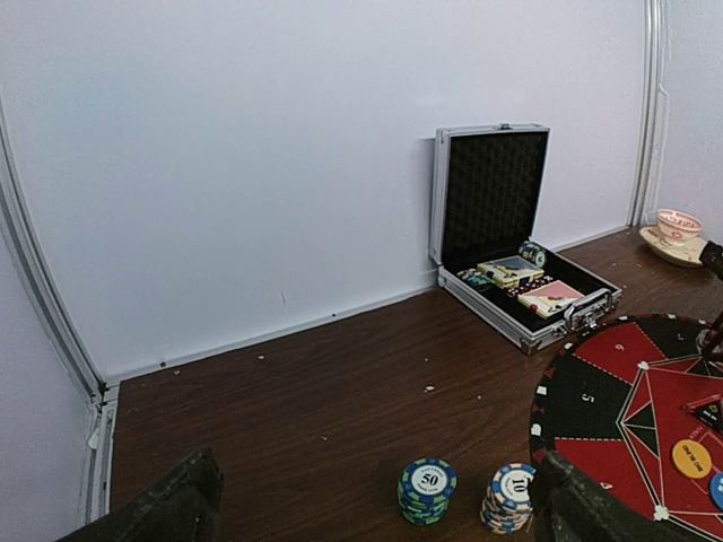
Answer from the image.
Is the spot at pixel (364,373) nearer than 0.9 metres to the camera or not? Yes
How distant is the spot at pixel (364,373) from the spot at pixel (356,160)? 270 millimetres
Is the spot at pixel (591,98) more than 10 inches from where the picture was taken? Yes
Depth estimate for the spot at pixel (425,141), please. 512 millimetres
